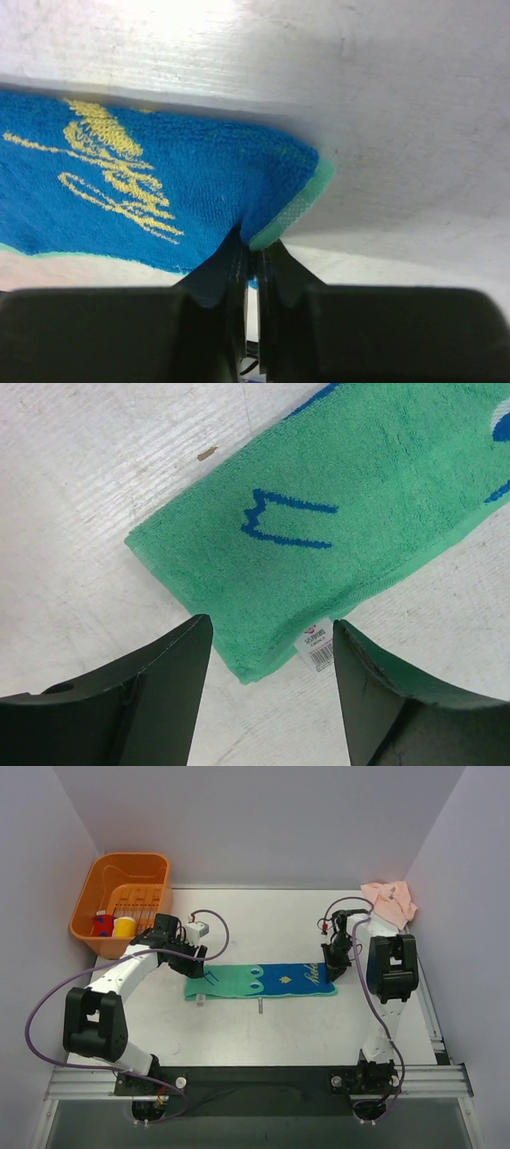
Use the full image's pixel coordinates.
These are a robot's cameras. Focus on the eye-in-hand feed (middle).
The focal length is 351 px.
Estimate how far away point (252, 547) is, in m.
0.21
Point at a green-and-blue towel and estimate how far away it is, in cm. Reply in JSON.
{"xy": [373, 492], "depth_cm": 21.5}
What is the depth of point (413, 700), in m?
0.07
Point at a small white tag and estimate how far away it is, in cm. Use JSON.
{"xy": [315, 640], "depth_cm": 24.2}
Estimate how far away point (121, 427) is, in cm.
18.4
